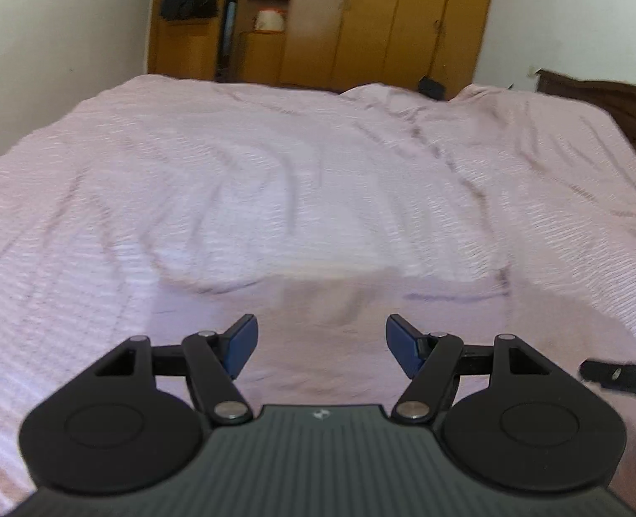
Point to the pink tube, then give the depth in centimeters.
I can't answer that: there isn't a pink tube in the photo.
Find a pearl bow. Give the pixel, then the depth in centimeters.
I don't see any pearl bow in this image.
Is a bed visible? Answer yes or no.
yes
